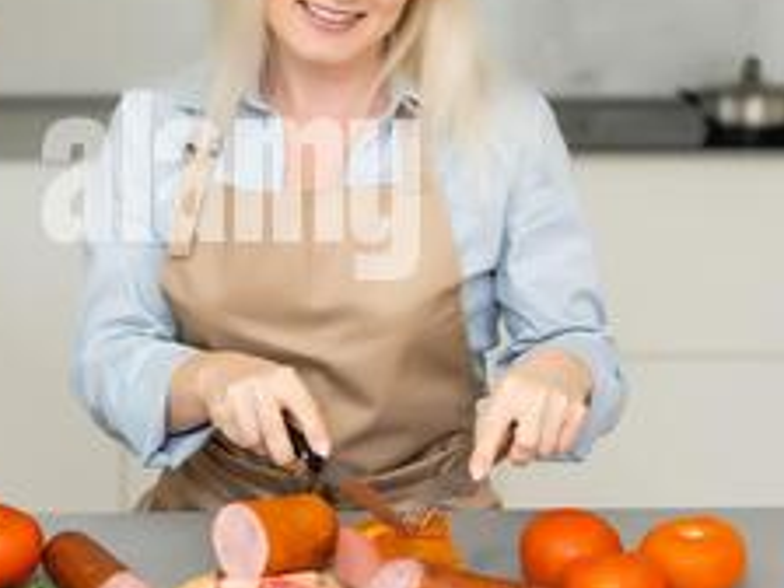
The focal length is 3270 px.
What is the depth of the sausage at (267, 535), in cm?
226.4
